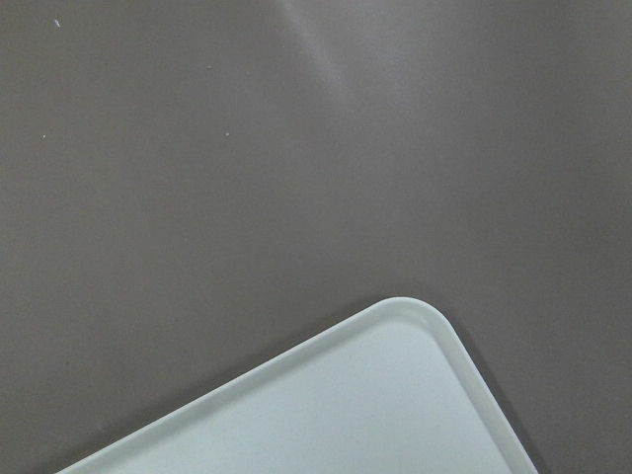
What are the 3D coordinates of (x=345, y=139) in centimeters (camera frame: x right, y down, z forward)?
(2.1, -7.2, 33.0)

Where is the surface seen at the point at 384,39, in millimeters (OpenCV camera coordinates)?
(53, -156, 358)

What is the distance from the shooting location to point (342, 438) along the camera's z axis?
0.890 ft

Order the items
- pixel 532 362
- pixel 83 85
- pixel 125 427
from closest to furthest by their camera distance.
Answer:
pixel 125 427, pixel 532 362, pixel 83 85

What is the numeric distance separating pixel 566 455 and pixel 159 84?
364mm

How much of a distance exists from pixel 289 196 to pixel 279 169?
0.069 feet

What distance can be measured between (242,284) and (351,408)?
101mm

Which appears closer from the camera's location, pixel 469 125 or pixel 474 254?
pixel 474 254

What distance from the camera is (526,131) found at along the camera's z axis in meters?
0.343

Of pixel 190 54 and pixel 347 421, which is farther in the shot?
pixel 190 54

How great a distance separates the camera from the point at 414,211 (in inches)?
12.51

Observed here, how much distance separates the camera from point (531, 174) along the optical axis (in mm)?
333

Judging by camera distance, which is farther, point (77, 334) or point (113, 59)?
point (113, 59)

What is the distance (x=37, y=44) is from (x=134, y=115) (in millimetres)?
95

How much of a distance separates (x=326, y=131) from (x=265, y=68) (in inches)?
2.69

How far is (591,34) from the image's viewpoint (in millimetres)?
375

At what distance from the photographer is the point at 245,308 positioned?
0.290 metres

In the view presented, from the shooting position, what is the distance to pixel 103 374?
0.273 m

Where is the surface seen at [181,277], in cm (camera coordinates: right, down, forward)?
(-8.6, 2.4, 29.3)

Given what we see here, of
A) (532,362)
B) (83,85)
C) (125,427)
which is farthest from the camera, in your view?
(83,85)

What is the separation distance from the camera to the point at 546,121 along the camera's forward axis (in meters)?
0.347

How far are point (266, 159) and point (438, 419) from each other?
0.202 metres

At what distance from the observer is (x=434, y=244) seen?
1.023 ft
